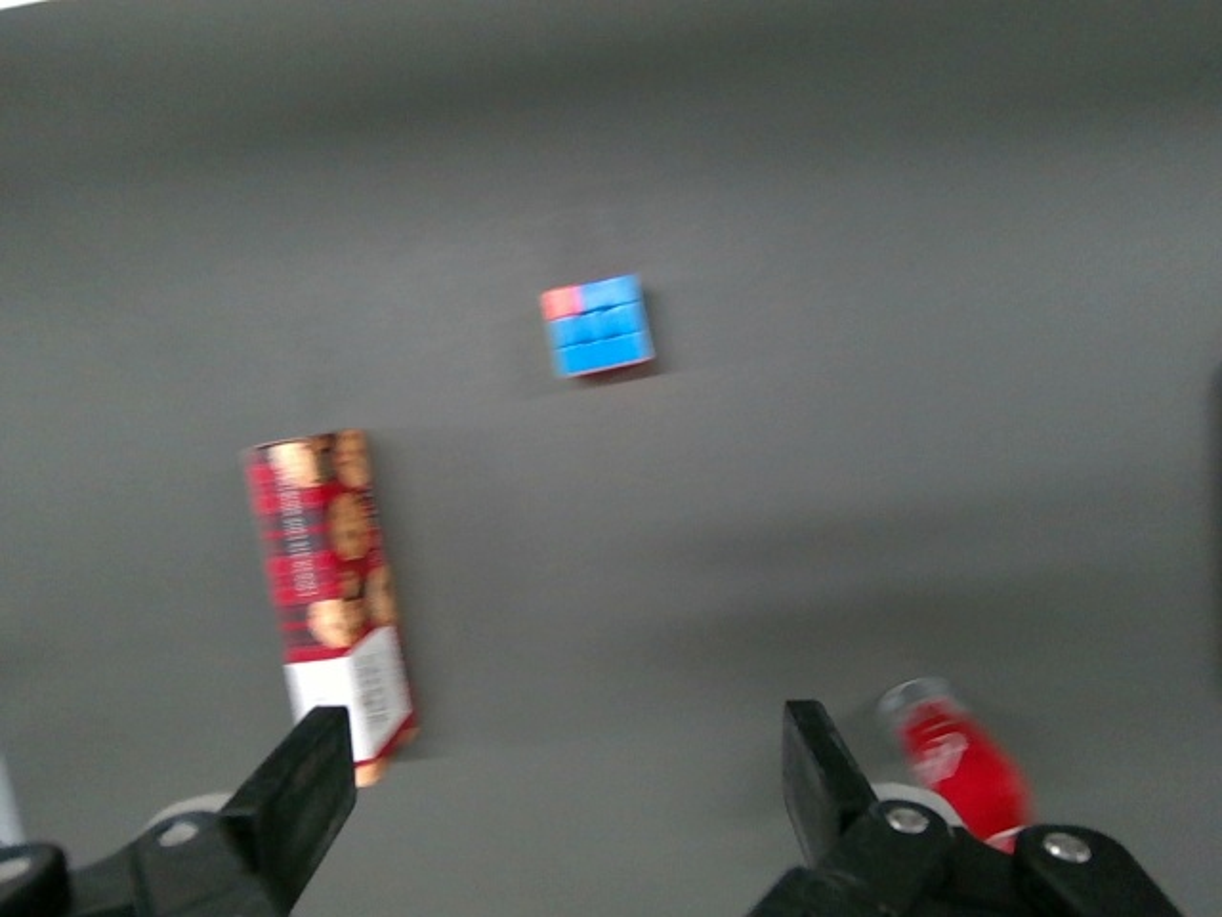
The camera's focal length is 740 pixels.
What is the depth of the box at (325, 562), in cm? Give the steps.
True size ≈ 22.9 cm
Edge pixels: (302, 438), (368, 783)
Size in the image = √((368 - 302)² + (783 - 438)²) = 351 px
Distance from the camera = focal length × true size / size in the image = 740 × 22.9 / 351 = 48.3 cm
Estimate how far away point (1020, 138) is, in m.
0.492
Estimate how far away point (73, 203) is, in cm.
54.4
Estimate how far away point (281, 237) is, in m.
0.536
